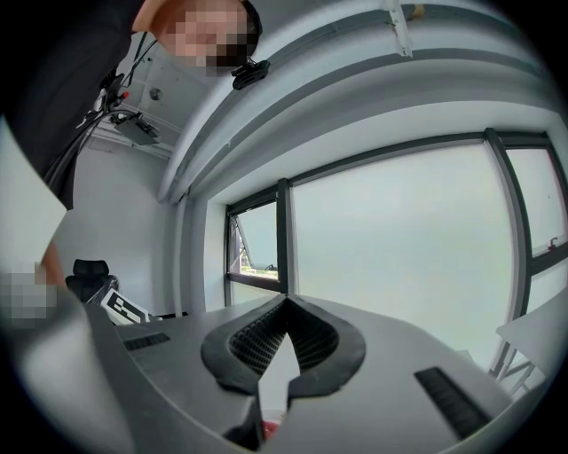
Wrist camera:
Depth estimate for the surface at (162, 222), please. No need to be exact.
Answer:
175 centimetres
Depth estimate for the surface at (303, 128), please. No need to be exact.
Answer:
72 centimetres
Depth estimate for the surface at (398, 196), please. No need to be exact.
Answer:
67 centimetres
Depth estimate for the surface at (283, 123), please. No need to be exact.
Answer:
80 centimetres
